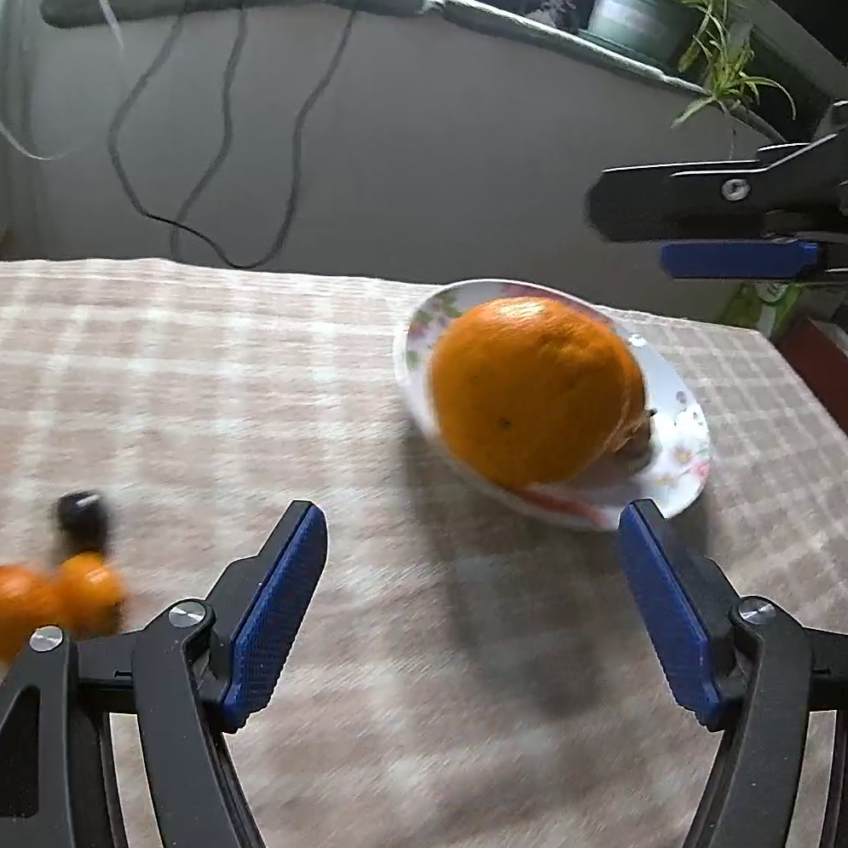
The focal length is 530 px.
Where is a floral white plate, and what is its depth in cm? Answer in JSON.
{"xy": [591, 495], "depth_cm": 24.0}
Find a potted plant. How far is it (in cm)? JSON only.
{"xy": [657, 10], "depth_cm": 54.2}
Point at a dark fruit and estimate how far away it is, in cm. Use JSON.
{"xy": [84, 518], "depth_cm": 14.6}
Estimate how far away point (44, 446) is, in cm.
17.1
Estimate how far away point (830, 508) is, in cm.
31.4
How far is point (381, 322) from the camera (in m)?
0.312
